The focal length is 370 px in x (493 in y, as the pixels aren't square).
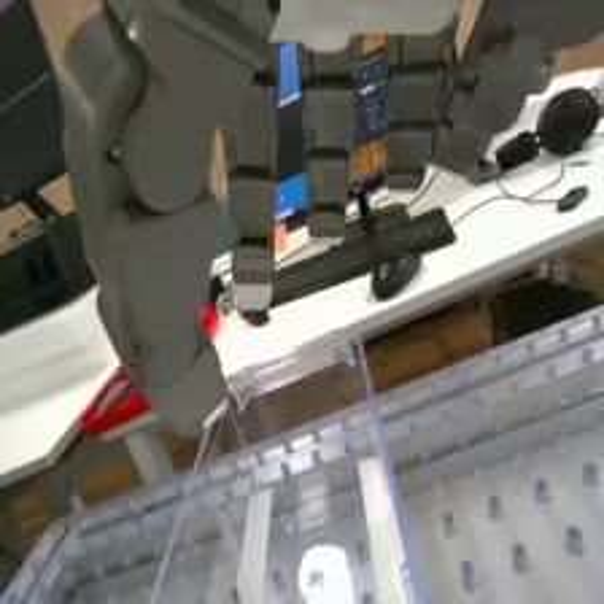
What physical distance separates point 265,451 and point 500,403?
0.170 meters

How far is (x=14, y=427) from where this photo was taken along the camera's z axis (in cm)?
82.1

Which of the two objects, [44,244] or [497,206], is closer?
[497,206]

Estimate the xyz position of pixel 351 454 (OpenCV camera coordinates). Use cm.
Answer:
(3.2, 8.2, 26.1)

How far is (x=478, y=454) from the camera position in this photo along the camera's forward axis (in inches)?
9.11

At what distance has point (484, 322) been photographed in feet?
5.984

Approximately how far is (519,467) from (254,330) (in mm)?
561

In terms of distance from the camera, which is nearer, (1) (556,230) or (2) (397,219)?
(1) (556,230)

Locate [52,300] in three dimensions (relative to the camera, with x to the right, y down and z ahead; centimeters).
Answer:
(-62.6, 0.0, 90.5)

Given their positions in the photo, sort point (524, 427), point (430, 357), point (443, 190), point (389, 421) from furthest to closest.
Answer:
point (430, 357)
point (443, 190)
point (389, 421)
point (524, 427)

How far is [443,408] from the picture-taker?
0.883 ft

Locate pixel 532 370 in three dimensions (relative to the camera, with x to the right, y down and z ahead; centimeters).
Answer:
(16.3, 3.8, 26.5)

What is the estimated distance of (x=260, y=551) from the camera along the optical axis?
0.738ft

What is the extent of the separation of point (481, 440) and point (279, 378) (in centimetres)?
14.2

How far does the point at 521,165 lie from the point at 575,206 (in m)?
0.308

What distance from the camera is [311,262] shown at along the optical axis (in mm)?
864

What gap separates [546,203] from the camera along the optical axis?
661 millimetres

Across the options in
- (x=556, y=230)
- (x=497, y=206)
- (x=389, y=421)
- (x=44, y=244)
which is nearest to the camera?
(x=389, y=421)

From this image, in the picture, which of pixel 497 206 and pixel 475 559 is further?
pixel 497 206

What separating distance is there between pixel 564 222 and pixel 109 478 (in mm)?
2161

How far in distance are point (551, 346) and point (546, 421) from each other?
6.8 cm

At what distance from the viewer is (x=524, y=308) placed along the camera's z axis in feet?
3.075

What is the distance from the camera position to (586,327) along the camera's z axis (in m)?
0.276
